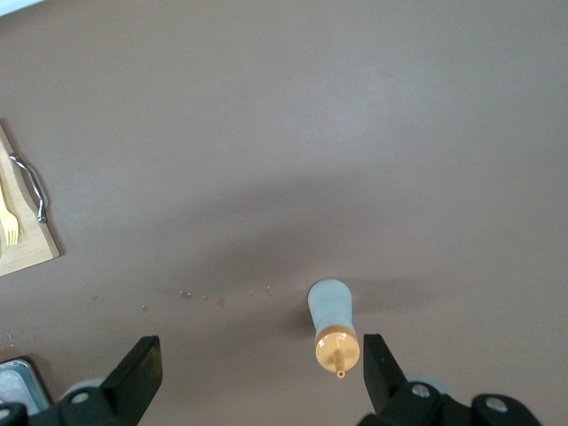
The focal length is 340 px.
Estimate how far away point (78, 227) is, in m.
0.572
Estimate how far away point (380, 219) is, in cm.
54.0
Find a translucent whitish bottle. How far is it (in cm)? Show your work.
Pixel: (330, 303)
Edge pixels: (316, 331), (352, 325)
Size in the image = sqrt((352 - 316)^2 + (331 - 325)^2) = 36 px
Physical size ≈ 4.6 cm
Distance = focal length * physical size / size in the image = 340 * 4.6 / 36 = 43.4 cm
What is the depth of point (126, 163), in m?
0.548
